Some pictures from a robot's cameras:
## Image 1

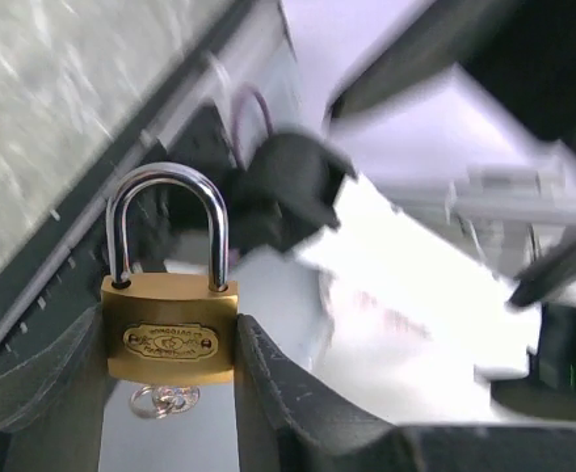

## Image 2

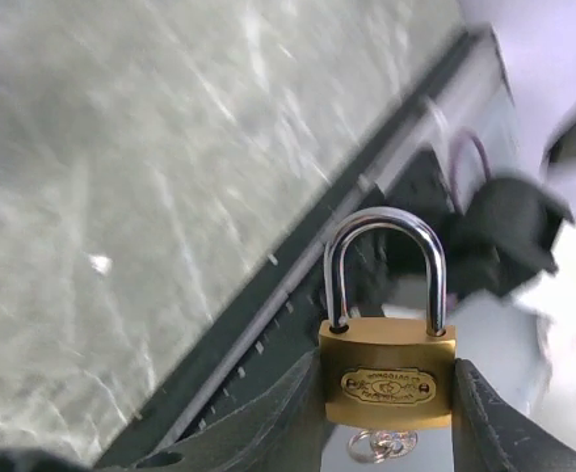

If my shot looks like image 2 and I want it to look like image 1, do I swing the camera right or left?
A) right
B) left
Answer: A) right
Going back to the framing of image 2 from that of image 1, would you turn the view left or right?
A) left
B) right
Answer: A) left
